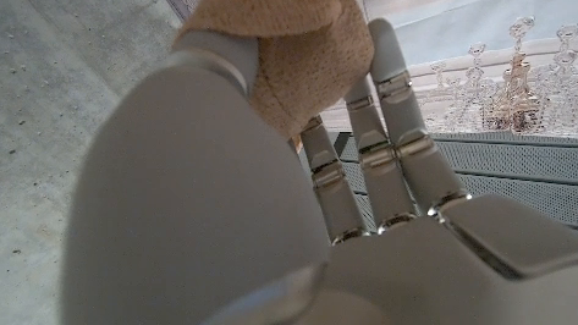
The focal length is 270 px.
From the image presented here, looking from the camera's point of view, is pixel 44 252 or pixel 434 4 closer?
pixel 434 4

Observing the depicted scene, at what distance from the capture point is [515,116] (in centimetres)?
43.3

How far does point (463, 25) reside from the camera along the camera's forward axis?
0.355m

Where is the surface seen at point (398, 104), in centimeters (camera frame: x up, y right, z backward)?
(2.2, 4.6, -10.9)

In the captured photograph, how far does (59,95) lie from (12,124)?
0.095 meters

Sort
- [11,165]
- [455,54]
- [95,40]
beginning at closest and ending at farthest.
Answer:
[455,54], [11,165], [95,40]

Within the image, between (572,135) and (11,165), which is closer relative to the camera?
(572,135)

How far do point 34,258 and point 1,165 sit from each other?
0.191 m

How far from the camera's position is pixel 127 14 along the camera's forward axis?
29.70 inches

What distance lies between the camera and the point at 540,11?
30.9cm

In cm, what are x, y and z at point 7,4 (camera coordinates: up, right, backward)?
(27.8, -53.4, -59.2)

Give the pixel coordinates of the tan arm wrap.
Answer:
(286,34)

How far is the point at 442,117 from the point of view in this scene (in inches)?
19.38

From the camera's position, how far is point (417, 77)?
0.449m

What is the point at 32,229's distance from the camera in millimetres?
639

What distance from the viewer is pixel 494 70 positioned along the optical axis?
15.12 inches

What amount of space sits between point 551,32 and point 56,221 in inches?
38.01

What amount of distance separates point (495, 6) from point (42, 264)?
0.950 metres
